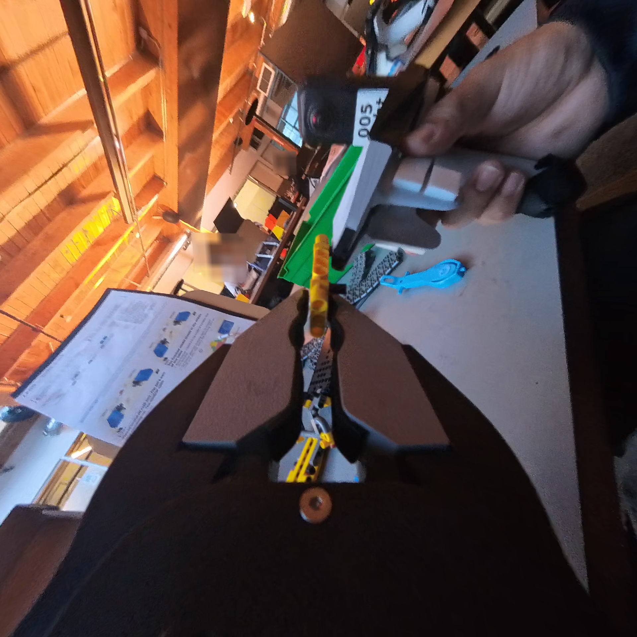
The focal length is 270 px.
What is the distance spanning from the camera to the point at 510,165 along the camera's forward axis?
0.164 m

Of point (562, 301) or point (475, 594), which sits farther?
point (562, 301)

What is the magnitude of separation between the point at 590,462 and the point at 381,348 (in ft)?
0.355

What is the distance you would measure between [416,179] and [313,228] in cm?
30.8

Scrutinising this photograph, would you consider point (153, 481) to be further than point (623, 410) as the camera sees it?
No

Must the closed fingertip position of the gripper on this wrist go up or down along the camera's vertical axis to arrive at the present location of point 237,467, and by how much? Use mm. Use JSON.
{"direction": "down", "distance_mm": 48}

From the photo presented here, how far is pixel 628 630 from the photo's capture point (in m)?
0.089

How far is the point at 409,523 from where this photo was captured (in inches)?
1.87

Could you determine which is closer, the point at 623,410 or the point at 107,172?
the point at 623,410

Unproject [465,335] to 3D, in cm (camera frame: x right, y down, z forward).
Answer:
(10.8, 1.3, 19.6)

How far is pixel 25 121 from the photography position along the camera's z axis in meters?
2.737

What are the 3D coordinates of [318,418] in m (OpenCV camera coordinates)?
(0.000, 0.100, 0.268)

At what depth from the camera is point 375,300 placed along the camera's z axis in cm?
34.9

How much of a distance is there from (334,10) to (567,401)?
5247mm

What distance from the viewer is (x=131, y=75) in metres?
3.421

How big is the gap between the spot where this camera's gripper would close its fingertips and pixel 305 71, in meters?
1.363

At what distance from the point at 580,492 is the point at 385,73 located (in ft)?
2.488

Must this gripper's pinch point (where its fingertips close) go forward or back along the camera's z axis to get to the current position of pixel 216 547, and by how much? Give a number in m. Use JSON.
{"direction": "back", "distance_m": 0.108}

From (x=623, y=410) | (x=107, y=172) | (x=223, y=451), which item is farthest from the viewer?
(x=107, y=172)

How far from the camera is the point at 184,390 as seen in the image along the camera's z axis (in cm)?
7.7

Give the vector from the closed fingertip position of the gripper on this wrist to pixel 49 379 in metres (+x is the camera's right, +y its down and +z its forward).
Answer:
(-0.536, 0.137, 0.380)

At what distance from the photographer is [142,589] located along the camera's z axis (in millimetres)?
40

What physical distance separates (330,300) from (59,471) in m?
7.172

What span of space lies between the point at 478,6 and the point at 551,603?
746mm

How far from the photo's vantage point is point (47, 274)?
409.2 cm

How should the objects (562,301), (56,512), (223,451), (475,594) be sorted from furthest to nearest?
(56,512) → (562,301) → (223,451) → (475,594)

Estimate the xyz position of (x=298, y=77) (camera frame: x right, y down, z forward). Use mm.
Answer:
(-77, -920, 1021)
